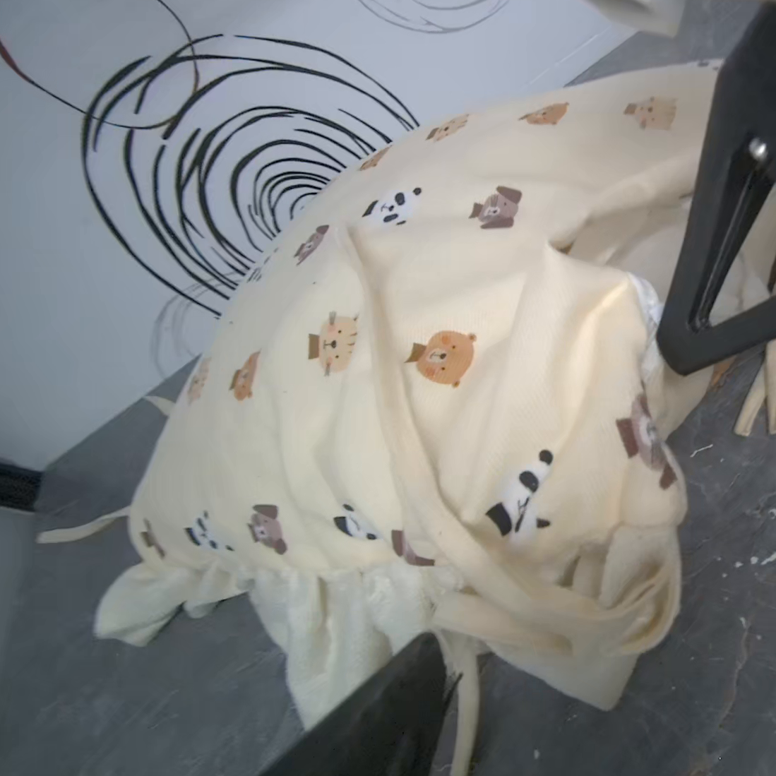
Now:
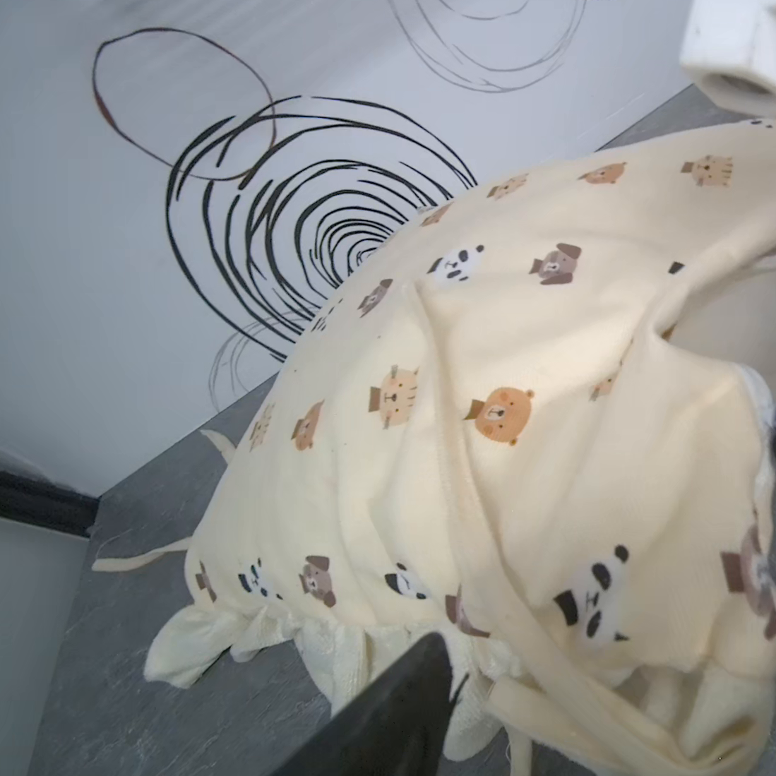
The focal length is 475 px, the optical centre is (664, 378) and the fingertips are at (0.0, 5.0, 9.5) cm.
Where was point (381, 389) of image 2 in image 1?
[320, 336]
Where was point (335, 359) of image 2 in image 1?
[270, 307]
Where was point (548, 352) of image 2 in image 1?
[488, 295]
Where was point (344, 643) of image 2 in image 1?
[298, 589]
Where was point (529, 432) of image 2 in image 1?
[471, 373]
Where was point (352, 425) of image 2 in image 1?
[291, 372]
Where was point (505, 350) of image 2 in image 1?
[444, 293]
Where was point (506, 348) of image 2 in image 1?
[445, 291]
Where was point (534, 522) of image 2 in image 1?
[468, 450]
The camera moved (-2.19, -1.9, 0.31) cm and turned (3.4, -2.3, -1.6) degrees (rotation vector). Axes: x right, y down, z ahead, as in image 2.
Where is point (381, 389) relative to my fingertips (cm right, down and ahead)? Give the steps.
Match in image 1: (320, 336)
Lens distortion: small, but non-square pixels can throw off triangulation
Depth by eye ≈ 22.7 cm
Right of the camera = (x − centre x) × depth ÷ focal length = (381 − 664) × 22.7 ÷ 475 = -13.5 cm
Down from the camera = (y − centre y) × depth ÷ focal length = (389 − 378) × 22.7 ÷ 475 = 0.5 cm
From the fingertips = (right, down, depth) − fingertips = (-13.5, 0.5, 22.7) − (0.0, 5.0, 9.5) = (-13.5, -4.5, 13.2) cm
Between the fingers? no
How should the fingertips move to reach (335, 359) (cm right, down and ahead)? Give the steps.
Match in image 1: (270, 307)
Lens distortion: small, but non-square pixels can throw off triangulation
Depth by eye ≈ 26.7 cm
Right of the camera = (x − centre x) × depth ÷ focal length = (335 − 664) × 26.7 ÷ 475 = -18.5 cm
Down from the camera = (y − centre y) × depth ÷ focal length = (359 − 378) × 26.7 ÷ 475 = -1.1 cm
From the fingertips = (right, down, depth) − fingertips = (-18.5, -1.1, 26.7) − (0.0, 5.0, 9.5) = (-18.5, -6.1, 17.2) cm
Between the fingers? no
